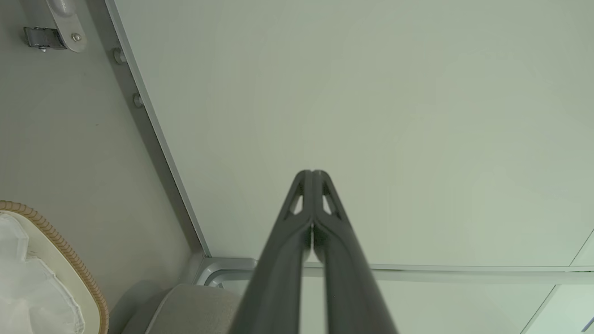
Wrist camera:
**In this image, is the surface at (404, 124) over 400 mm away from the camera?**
Yes

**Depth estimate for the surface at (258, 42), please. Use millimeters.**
About 531 mm

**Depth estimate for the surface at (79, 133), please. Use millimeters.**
About 539 mm

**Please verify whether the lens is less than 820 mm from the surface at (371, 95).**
Yes

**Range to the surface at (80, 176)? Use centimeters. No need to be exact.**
About 54 cm

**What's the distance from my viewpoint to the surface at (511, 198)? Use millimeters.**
About 625 mm

